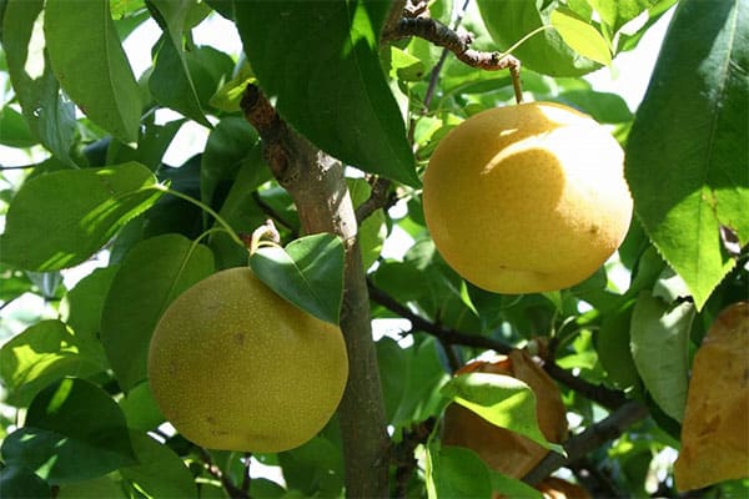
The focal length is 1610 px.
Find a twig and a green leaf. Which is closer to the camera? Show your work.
Twig: pixel (497, 346), depth ≈ 93.0 cm
Green leaf: pixel (147, 298), depth ≈ 77.9 cm
Comparison: 77.9 < 93.0
Answer: green leaf
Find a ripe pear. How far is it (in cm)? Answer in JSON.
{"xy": [528, 197], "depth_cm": 65.6}
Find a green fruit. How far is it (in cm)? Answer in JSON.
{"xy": [246, 366], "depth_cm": 66.1}
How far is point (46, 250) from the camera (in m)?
0.76
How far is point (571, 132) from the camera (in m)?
0.68
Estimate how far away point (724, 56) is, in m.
0.55
